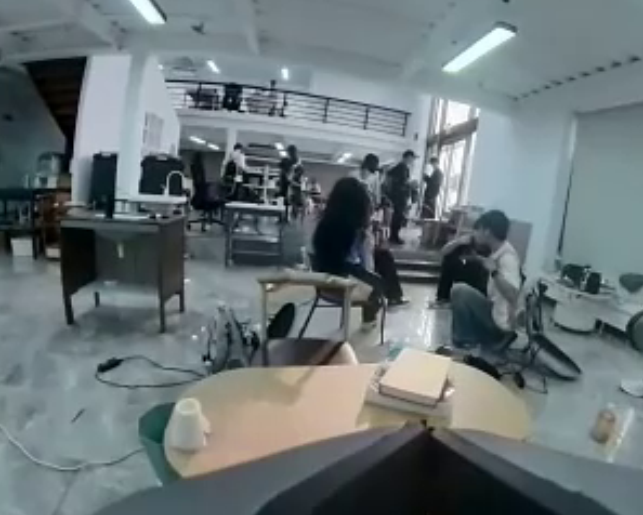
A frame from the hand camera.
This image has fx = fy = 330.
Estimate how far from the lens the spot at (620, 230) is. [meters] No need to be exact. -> 2.56 meters
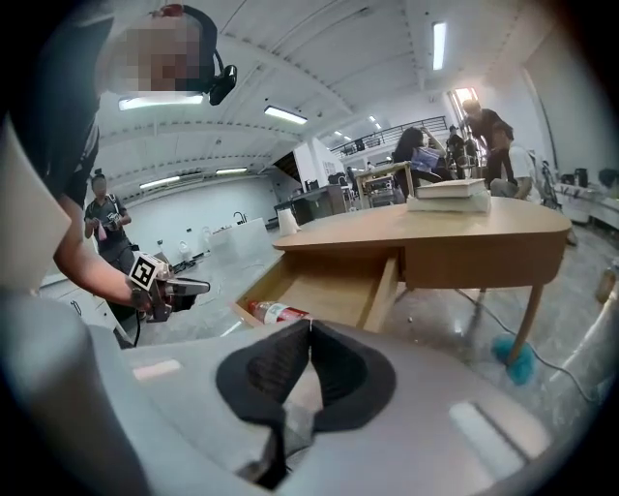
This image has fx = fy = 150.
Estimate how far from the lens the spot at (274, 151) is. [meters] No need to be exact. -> 4.85 meters
